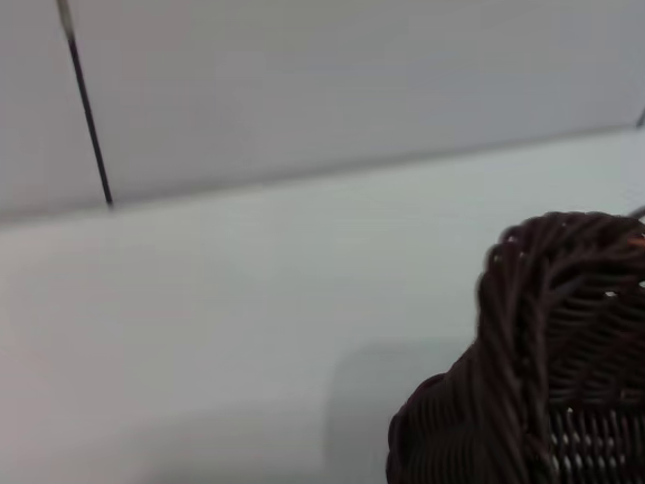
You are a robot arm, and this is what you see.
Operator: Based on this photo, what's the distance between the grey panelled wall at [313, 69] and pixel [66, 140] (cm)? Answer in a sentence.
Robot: The 3D distance between the grey panelled wall at [313, 69] and pixel [66, 140] comes to 18.3 cm.
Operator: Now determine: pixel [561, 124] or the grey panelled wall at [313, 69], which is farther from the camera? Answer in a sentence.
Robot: Comparing the grey panelled wall at [313, 69] and pixel [561, 124], the more distant object is pixel [561, 124].
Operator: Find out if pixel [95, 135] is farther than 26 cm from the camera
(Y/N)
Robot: Y
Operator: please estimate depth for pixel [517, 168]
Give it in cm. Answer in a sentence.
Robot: Looking through the camera, pixel [517, 168] is about 60.6 cm away.
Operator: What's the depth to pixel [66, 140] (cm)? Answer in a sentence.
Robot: The z-distance from the camera to pixel [66, 140] is 48.4 cm.
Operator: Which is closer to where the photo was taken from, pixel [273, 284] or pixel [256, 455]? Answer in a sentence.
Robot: Of pixel [256, 455] and pixel [273, 284], the one nearer the lens is pixel [256, 455].
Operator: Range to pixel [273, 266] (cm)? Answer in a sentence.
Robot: Looking through the camera, pixel [273, 266] is about 51.2 cm away.
